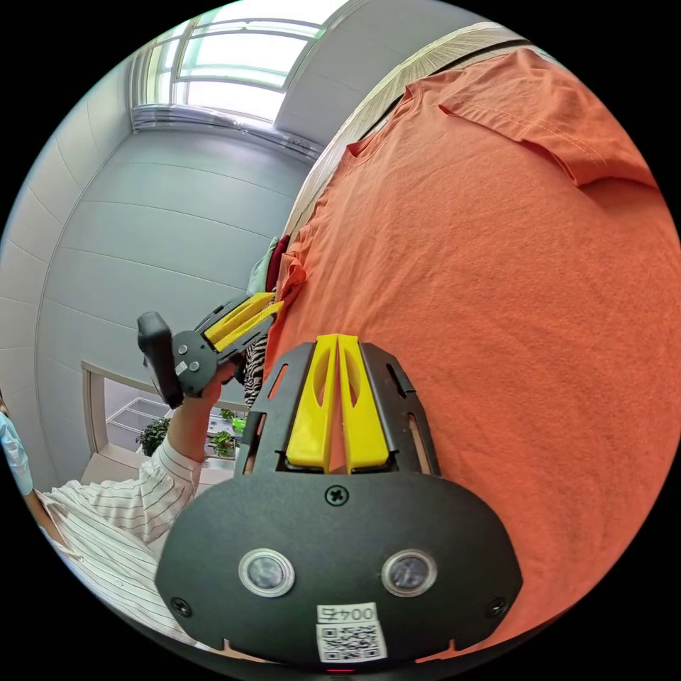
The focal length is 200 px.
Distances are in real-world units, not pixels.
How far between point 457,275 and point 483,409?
71 mm

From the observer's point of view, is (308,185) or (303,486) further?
(308,185)

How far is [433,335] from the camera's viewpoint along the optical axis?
0.10 m

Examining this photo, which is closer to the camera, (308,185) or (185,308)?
(308,185)

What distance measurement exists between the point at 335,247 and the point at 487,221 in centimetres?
20.4

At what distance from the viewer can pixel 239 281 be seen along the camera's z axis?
4.841ft

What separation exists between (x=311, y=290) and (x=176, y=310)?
1.58 m

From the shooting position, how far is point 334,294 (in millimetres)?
222

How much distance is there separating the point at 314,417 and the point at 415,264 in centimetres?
11.4

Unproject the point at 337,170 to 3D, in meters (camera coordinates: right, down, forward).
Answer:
(-0.011, -0.374, 0.330)

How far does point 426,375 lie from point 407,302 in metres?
0.05

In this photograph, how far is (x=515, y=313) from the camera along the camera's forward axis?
0.07 meters

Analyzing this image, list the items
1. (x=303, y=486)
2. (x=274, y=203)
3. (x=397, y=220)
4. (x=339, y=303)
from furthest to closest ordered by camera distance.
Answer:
(x=274, y=203) → (x=339, y=303) → (x=397, y=220) → (x=303, y=486)

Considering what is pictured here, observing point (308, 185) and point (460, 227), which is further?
point (308, 185)

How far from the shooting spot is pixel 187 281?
1255 mm

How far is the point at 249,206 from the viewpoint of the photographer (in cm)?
143.2

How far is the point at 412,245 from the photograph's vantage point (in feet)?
0.42

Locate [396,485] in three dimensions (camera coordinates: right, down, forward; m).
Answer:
(0.015, 0.039, 0.045)

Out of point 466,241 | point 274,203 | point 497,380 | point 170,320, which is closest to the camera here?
point 497,380

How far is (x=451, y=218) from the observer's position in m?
0.10

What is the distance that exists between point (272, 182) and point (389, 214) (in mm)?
2124

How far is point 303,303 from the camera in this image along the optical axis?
1.034ft

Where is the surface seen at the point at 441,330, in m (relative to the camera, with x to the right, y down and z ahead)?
(0.054, -0.007, 0.099)
